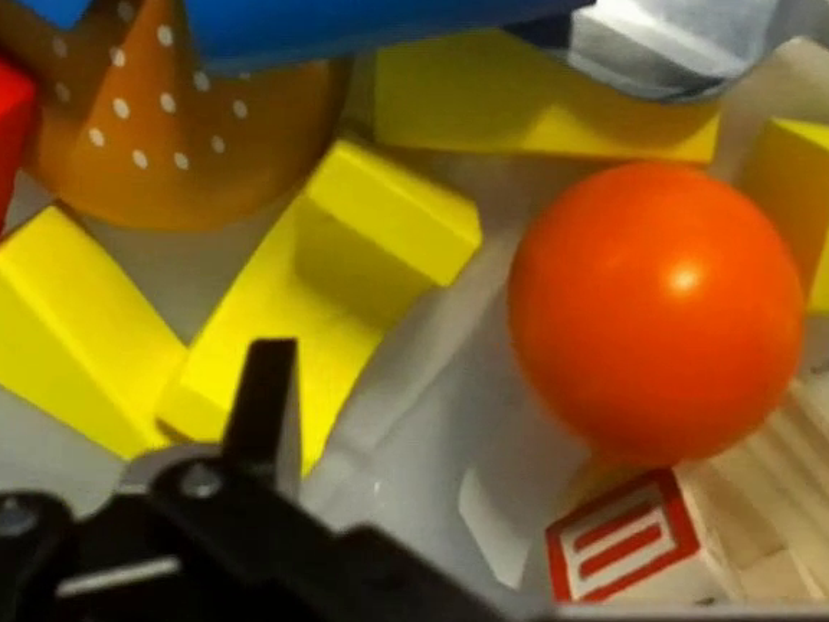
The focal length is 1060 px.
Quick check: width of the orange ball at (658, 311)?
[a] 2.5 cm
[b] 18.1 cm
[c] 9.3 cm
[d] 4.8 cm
d
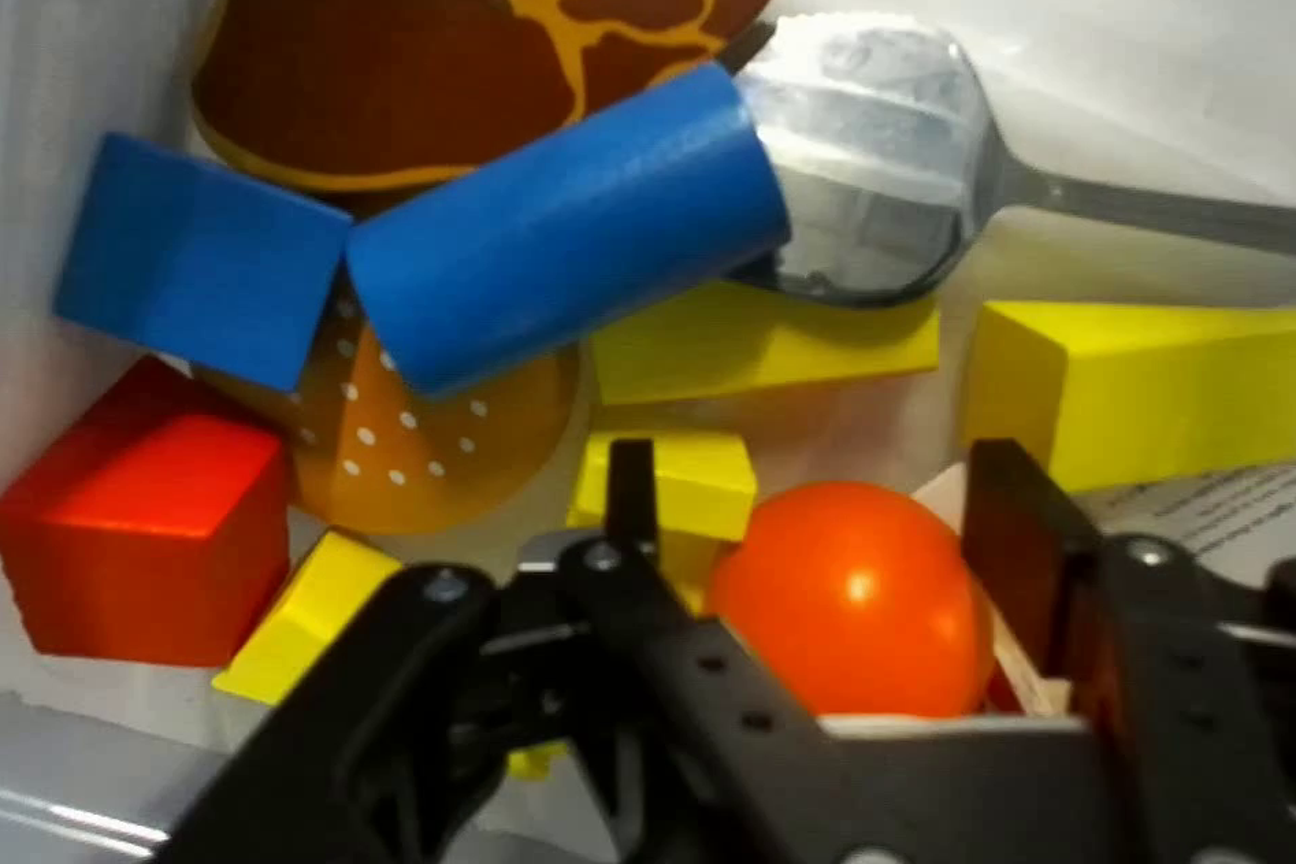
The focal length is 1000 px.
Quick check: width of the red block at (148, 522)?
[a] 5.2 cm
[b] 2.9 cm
a
